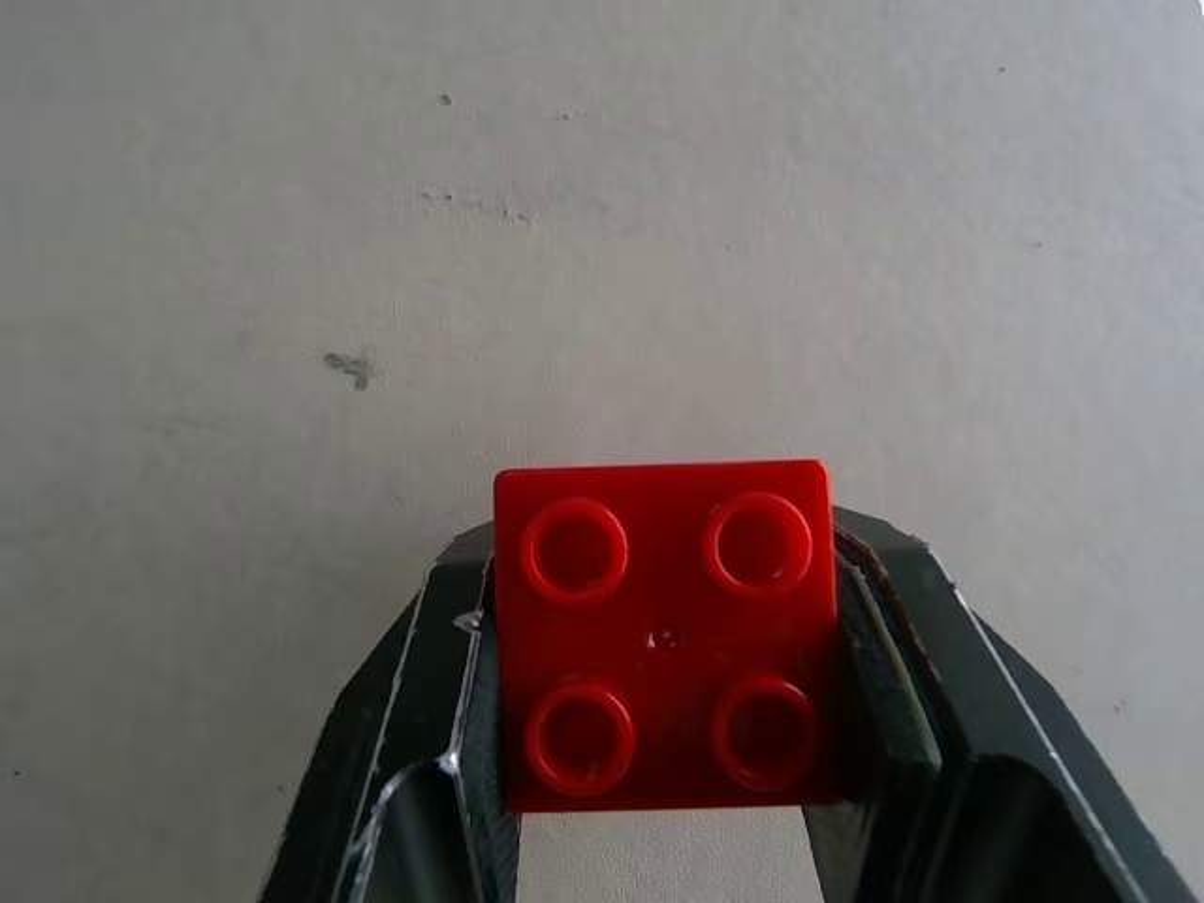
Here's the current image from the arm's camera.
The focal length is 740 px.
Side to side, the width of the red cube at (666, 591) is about 3 cm.
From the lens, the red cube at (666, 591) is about 7 cm away.
